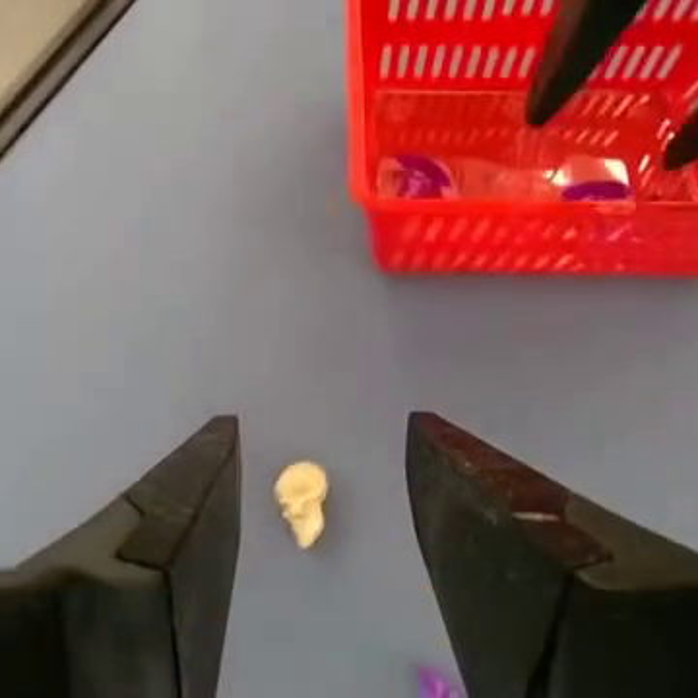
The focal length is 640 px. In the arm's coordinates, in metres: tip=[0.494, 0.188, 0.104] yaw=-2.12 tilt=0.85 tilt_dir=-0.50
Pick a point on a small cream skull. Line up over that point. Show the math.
Small cream skull: pixel (303, 503)
Spot straight below the gripper: (316, 555)
Error right in the image ~ -0.003 m
Error up in the image ~ 0.013 m
Image right, in the arm's axes = (cos(yaw), sin(yaw)) = (cos(-2.12), sin(-2.12)) = (-0.522, -0.853)
Image up, in the arm's axes = (-sin(yaw), cos(yaw)) = (0.853, -0.522)
Move = error right * image right + error up * image up = -0.003 * (-0.522, -0.853) + 0.013 * (0.853, -0.522) = (0.013, -0.004) m
Goal = tip + move = (0.494, 0.188) + (0.013, -0.004) = (0.507, 0.184) m
Distance to move = sqrt(0.013**2 + (-0.004)**2) = 0.014 m
Lined up before the move (within 0.02 m)? 0.014 < 0.02, so yes
